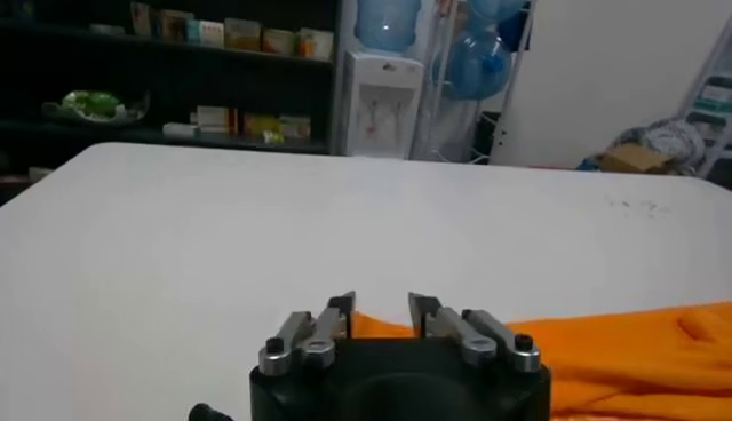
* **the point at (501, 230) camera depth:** 0.5 m.
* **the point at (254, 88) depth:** 1.8 m.
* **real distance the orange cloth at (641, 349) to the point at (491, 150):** 1.6 m.
